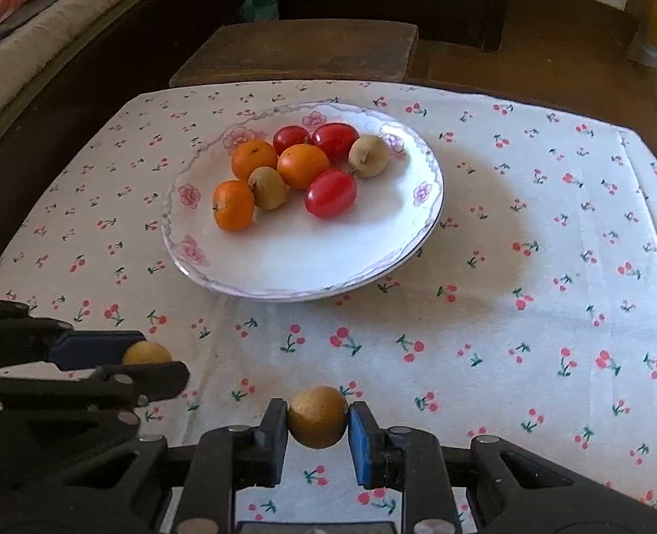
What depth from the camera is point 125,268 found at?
0.271 m

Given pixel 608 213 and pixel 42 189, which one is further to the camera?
pixel 42 189

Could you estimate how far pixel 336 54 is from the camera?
0.407 metres

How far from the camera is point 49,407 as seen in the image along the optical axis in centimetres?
10.1

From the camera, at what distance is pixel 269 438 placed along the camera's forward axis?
0.100m

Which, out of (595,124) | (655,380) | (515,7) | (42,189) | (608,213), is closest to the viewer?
(655,380)

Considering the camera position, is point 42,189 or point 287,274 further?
point 42,189

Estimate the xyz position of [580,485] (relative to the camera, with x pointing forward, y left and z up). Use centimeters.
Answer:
(5.8, -5.0, -4.1)

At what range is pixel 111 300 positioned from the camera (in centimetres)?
25.6

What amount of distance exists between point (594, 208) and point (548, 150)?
0.068 m

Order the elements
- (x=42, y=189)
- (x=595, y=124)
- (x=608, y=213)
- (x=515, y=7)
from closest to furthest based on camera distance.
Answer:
1. (x=608, y=213)
2. (x=595, y=124)
3. (x=42, y=189)
4. (x=515, y=7)

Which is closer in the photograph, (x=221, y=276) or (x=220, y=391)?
(x=220, y=391)

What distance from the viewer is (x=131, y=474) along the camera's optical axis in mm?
65

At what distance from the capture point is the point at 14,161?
0.323 metres

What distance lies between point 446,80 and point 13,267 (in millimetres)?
835

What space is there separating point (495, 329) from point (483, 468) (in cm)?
15.5

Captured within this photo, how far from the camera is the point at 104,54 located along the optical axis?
0.418m

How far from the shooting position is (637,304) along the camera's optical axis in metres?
0.209

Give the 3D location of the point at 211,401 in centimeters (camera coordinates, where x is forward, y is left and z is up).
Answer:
(21.1, 6.6, -7.5)

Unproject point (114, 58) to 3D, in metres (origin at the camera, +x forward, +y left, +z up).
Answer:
(0.439, 0.283, 0.294)

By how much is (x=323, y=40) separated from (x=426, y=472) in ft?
1.567

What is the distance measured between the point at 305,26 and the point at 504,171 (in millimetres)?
337

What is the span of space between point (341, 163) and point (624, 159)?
25.9 centimetres
